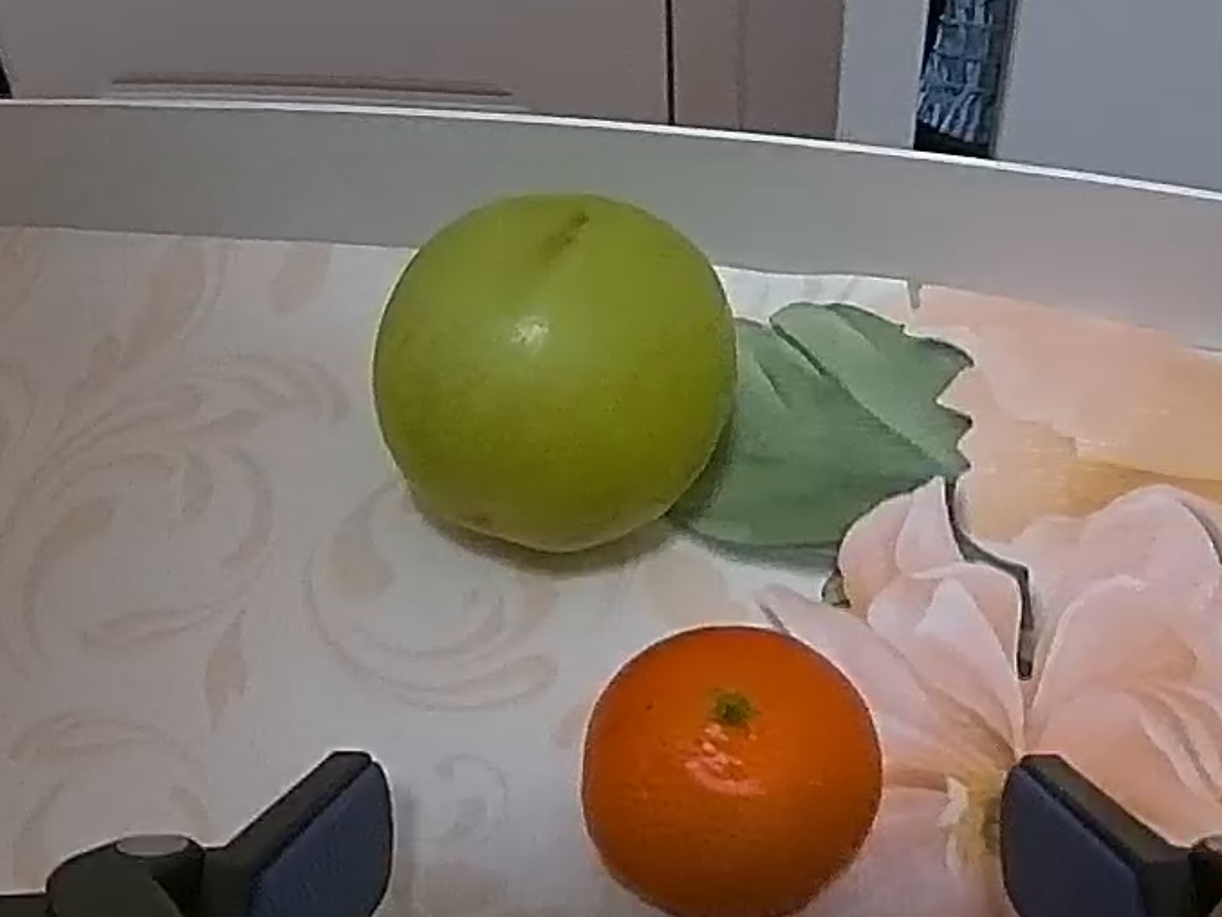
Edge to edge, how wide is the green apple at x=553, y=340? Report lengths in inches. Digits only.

2.0

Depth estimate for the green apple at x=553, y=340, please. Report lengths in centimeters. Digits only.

17.8

